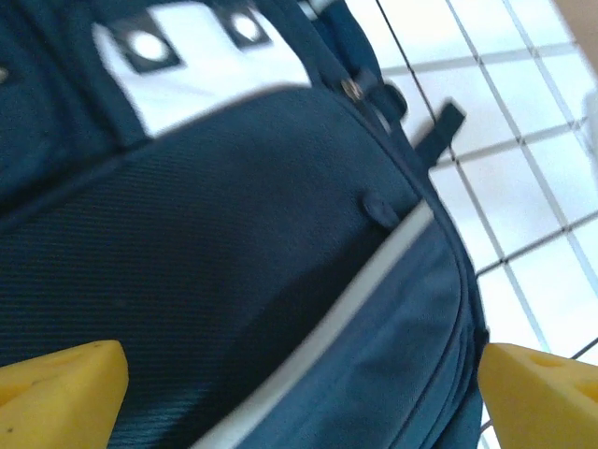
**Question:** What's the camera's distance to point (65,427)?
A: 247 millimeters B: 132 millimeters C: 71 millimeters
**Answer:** C

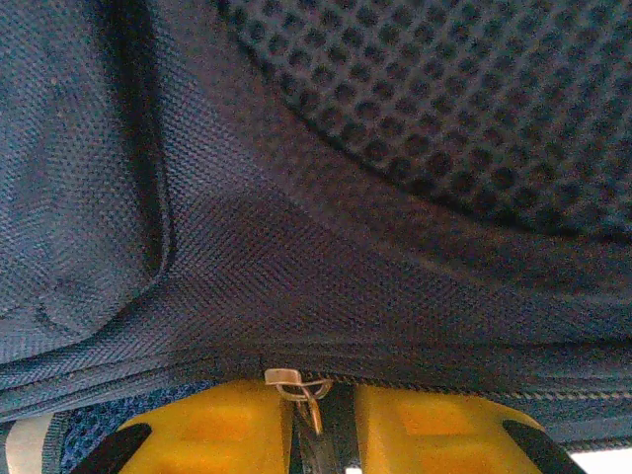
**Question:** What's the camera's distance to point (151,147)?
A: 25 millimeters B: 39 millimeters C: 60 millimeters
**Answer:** C

